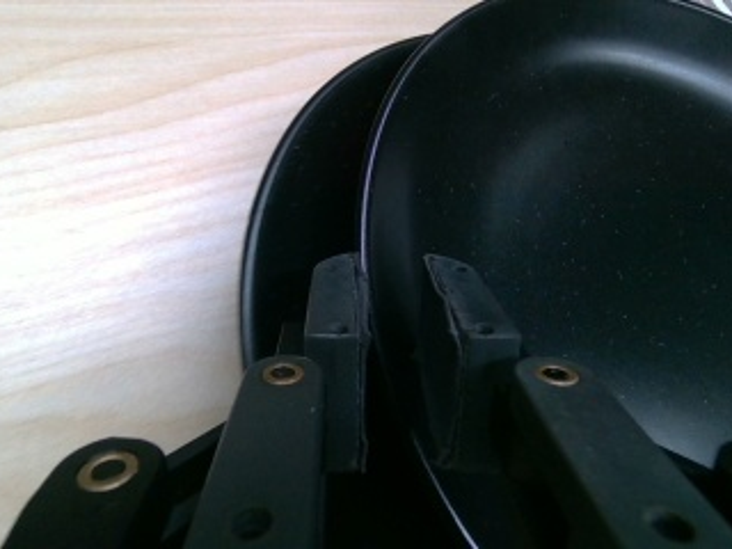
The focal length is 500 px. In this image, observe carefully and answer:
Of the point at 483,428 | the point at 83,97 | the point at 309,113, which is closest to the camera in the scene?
the point at 483,428

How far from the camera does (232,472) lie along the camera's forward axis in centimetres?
5.4

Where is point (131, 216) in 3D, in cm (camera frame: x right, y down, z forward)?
(-6.9, -1.7, 14.4)

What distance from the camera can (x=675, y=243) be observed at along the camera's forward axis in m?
0.181

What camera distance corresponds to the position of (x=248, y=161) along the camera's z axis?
0.165 metres

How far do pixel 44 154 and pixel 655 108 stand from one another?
21.2 cm

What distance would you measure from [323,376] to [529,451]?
29 mm

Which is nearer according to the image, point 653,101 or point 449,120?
point 449,120

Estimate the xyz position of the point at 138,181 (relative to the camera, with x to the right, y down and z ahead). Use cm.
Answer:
(-6.9, -2.8, 14.9)

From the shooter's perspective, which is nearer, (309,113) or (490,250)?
(309,113)

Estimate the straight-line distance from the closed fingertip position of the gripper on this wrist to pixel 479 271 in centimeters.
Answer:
5.1

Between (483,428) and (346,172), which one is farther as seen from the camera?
(346,172)

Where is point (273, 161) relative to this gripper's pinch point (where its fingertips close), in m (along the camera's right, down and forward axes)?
(-0.027, -0.034, 0.000)

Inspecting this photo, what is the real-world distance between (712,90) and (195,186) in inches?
7.60

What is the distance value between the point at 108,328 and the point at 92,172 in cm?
4.9

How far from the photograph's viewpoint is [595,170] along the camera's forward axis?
18.2 cm

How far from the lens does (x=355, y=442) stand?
0.078 meters

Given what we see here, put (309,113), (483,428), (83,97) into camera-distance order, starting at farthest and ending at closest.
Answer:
1. (83,97)
2. (309,113)
3. (483,428)

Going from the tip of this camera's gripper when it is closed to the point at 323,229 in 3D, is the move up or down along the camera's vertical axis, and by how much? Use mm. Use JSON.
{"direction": "up", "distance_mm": 18}

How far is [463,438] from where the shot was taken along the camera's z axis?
0.079 metres

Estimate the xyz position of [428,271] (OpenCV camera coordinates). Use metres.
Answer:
(0.012, -0.001, 0.099)

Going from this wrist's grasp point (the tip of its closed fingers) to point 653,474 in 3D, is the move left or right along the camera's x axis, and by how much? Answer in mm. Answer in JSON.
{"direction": "right", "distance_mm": 25}

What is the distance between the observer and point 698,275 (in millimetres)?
178

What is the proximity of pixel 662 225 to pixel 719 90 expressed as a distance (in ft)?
0.192

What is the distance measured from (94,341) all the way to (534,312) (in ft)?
0.418

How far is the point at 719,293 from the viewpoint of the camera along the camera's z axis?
0.177 m

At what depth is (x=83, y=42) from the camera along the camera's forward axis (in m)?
0.163
